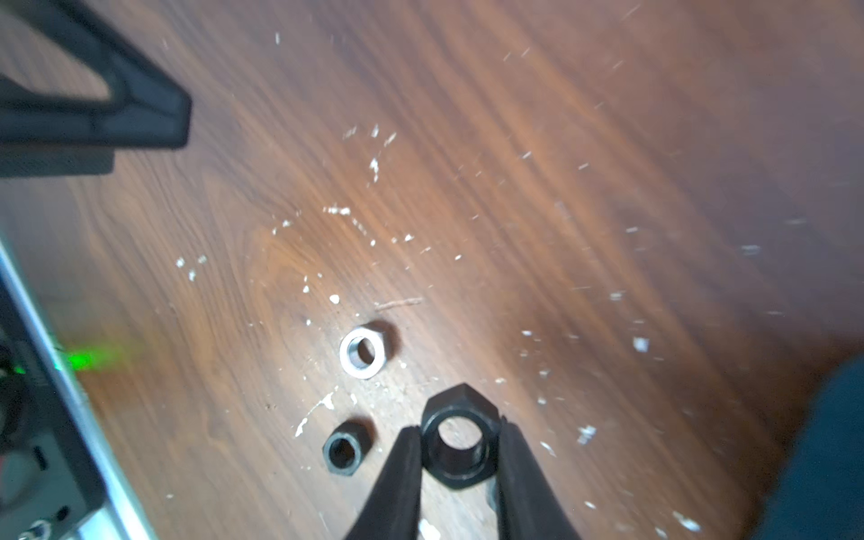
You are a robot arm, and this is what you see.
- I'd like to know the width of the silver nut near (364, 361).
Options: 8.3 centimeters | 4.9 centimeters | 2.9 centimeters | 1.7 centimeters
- 2.9 centimeters
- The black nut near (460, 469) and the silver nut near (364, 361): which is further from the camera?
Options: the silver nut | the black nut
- the silver nut
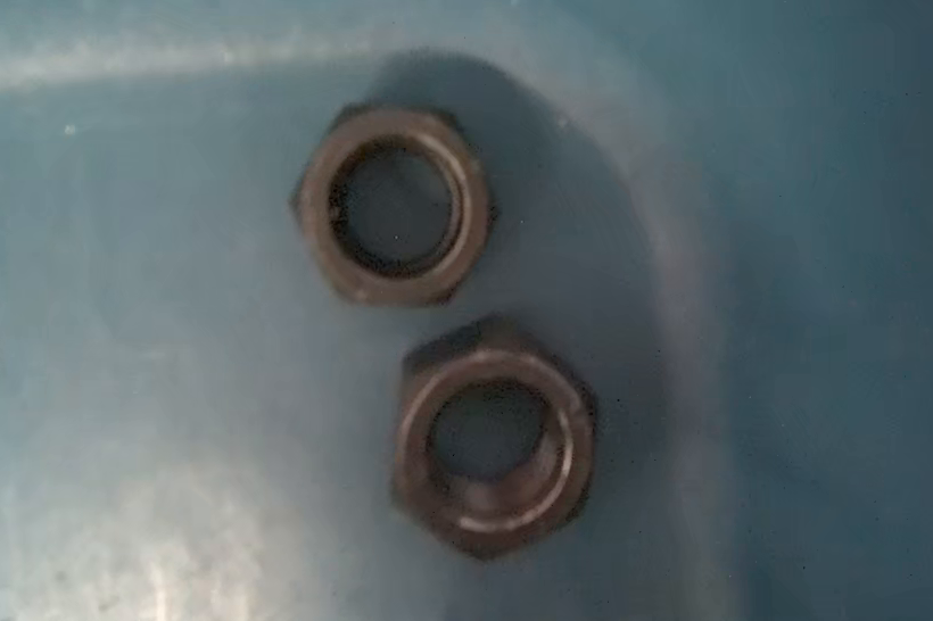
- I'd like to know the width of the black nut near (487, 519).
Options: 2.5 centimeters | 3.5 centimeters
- 2.5 centimeters
